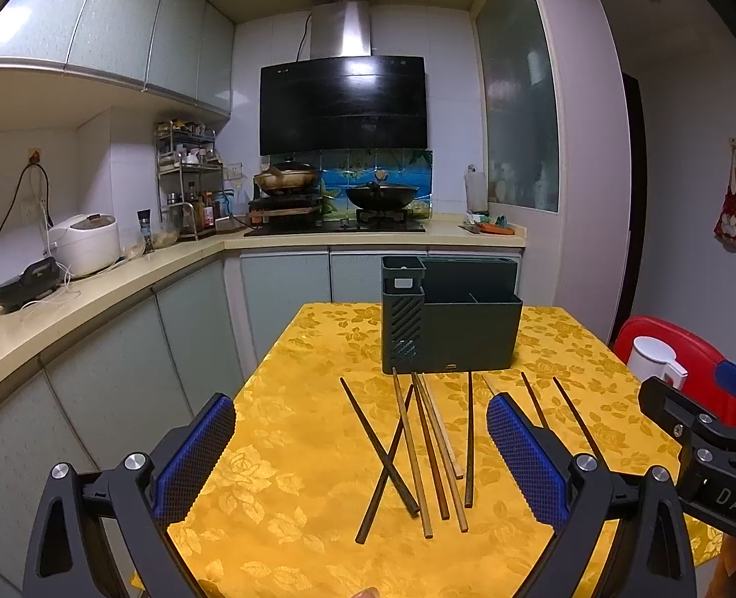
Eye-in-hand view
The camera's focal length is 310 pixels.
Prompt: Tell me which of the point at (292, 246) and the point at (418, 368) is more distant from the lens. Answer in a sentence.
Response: The point at (292, 246) sits farther back.

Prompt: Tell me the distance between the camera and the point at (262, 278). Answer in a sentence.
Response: It's 117.9cm away.

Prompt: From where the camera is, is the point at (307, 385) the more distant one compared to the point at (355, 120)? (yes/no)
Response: no

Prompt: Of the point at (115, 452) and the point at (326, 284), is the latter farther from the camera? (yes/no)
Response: yes

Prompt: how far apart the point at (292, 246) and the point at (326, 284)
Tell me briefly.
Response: Best guess: 19.9cm.

